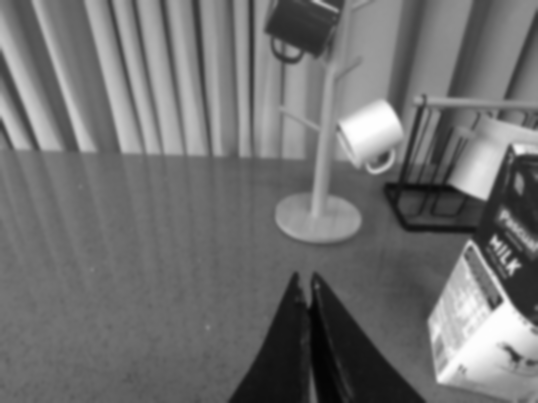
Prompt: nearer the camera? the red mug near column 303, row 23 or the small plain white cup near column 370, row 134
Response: red mug

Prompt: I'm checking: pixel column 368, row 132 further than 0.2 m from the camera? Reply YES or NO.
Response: YES

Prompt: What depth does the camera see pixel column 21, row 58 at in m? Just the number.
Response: 0.611

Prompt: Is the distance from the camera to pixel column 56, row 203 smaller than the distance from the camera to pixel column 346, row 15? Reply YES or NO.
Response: NO

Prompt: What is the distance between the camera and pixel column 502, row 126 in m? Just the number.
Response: 0.413

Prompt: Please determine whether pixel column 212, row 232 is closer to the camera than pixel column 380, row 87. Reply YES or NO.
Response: YES

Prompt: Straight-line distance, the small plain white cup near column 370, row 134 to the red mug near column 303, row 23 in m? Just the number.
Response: 0.154

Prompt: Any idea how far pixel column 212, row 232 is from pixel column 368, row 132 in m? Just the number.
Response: 0.249

